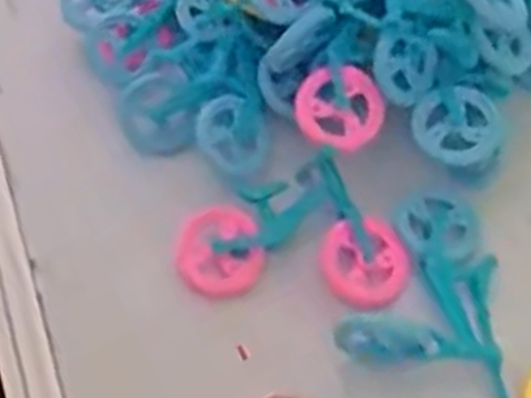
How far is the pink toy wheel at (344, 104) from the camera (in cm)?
34.0
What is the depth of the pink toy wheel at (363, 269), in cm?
33.4
